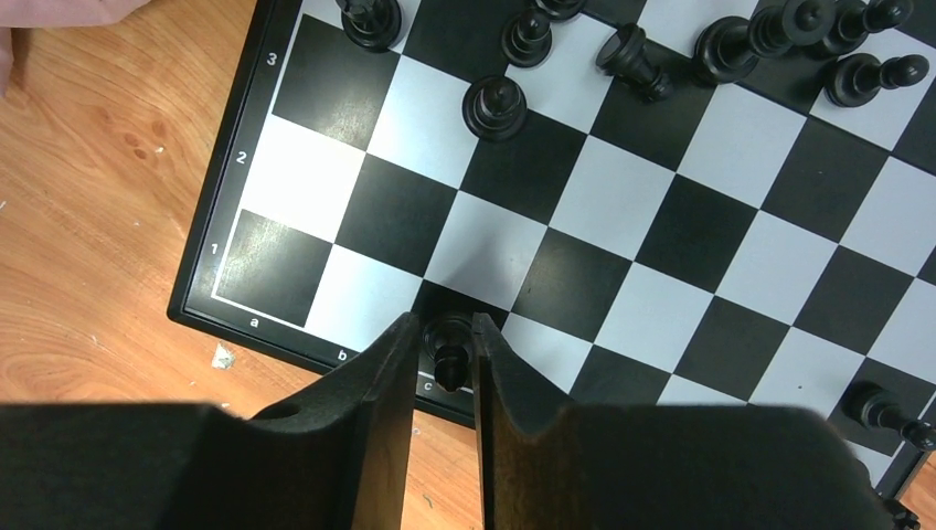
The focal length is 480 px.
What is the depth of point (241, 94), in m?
0.147
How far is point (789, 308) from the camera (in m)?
0.165
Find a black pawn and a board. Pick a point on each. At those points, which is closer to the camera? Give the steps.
Black pawn: at (621, 61), depth ≈ 13.4 cm
Board: at (683, 240), depth ≈ 15.9 cm
Comparison: 13.4 < 15.9
Closer to the camera: black pawn
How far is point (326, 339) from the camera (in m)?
0.164
